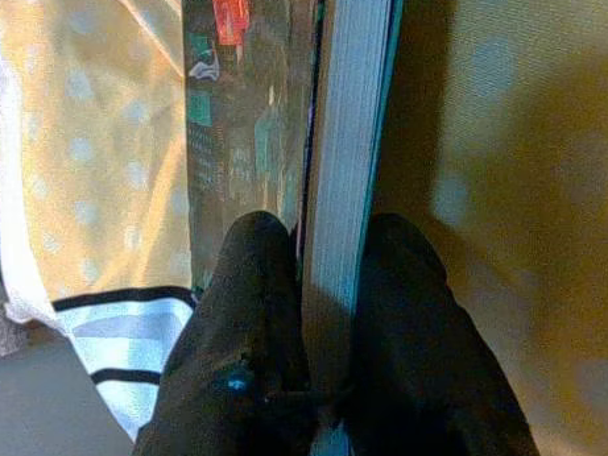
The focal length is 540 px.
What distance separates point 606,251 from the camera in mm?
87

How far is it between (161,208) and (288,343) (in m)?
0.156

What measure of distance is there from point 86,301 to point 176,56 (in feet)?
0.368

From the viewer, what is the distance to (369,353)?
70mm

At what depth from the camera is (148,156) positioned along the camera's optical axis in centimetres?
21.0

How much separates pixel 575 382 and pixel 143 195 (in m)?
0.167

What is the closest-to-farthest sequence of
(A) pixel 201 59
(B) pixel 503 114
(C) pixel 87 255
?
(B) pixel 503 114, (A) pixel 201 59, (C) pixel 87 255

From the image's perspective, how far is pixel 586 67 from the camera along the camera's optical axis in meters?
0.082

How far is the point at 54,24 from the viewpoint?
20.1 centimetres

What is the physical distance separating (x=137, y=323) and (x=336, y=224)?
17.5 centimetres

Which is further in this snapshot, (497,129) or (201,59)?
(201,59)

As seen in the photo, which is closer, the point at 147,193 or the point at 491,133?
the point at 491,133

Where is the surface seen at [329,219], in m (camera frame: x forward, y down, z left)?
(0.070, -0.001, -0.003)

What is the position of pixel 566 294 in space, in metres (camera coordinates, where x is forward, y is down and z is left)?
(0.093, 0.011, -0.044)

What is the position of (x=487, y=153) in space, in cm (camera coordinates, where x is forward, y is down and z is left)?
(9.2, -1.3, -3.1)

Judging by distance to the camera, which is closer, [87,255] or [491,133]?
[491,133]

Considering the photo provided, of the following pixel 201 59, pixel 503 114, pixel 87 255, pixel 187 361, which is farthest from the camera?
pixel 87 255

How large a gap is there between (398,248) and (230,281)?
0.024 metres

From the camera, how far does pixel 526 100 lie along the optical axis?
8.7 cm

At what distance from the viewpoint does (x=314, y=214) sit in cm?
7.0

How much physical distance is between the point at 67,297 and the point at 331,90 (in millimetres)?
203

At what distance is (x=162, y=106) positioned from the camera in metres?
0.205

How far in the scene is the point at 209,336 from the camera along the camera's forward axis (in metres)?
0.065
